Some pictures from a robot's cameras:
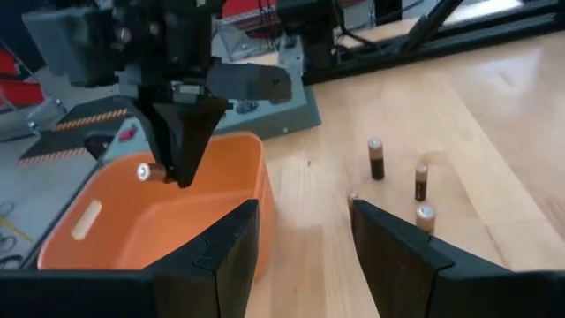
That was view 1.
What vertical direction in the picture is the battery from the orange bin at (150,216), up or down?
Up.
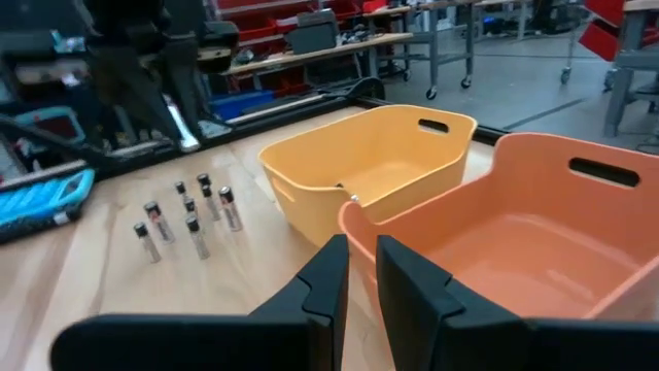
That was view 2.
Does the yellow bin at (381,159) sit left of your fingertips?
No.
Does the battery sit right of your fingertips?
No.
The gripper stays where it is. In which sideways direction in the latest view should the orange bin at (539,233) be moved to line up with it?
Left.
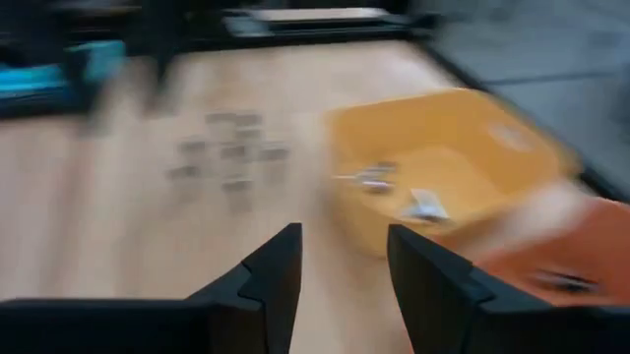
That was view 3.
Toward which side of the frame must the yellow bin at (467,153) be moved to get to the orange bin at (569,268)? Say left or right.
Right.
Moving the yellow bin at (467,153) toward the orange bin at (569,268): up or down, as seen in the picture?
Down.
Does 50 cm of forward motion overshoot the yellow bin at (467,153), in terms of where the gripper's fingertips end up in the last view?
Yes.
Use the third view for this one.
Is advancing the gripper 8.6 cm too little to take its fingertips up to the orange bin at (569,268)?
Yes.
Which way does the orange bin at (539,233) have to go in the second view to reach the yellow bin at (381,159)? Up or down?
Up.
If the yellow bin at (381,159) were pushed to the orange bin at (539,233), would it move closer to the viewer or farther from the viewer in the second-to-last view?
Closer.
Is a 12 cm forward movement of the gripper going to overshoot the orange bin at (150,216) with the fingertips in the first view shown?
No.
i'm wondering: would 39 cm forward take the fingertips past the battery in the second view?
Yes.
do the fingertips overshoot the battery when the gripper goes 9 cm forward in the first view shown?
No.
